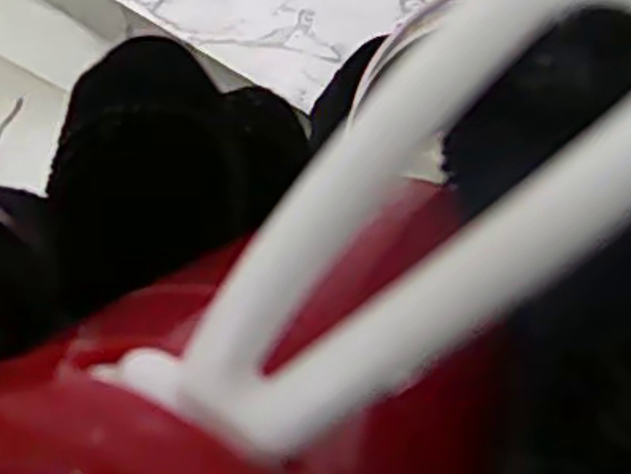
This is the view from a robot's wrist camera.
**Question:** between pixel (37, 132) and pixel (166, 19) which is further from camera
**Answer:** pixel (37, 132)

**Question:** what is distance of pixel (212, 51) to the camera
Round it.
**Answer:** 63cm

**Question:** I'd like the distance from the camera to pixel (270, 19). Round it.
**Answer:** 56cm

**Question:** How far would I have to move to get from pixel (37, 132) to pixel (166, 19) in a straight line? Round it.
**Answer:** 19cm

